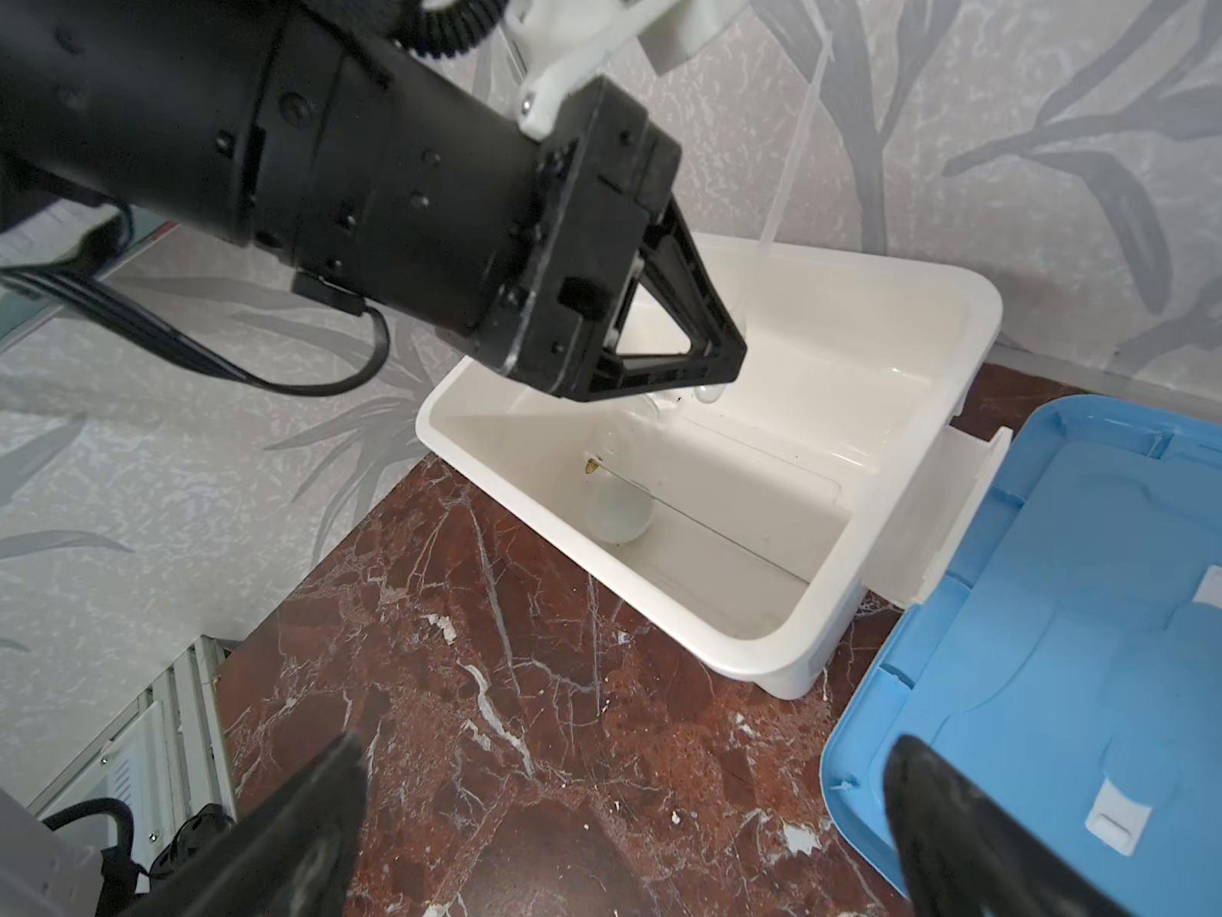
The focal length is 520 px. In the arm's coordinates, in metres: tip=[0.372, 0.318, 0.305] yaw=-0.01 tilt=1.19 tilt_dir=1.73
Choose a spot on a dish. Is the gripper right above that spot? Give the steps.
Dish: pixel (619, 513)
Where the gripper would land: (798, 867)
Error right in the image ≈ -0.100 m
Error up in the image ≈ 0.241 m
Image right, in the arm's axes = (cos(yaw), sin(yaw)) = (cos(-0.01), sin(-0.01)) = (1.000, -0.010)
Image up, in the arm's axes = (-sin(yaw), cos(yaw)) = (0.010, 1.000)
Move = error right · image right + error up · image up = -0.100 · (1.000, -0.010) + 0.241 · (0.010, 1.000) = (-0.098, 0.242) m
Target = tip + move = (0.372, 0.318) + (-0.098, 0.242) = (0.274, 0.560) m
Distance to move = √((-0.098)² + 0.242²) = 0.261 m
Lined up (within 0.02 m)? 0.261 ≥ 0.02, so no
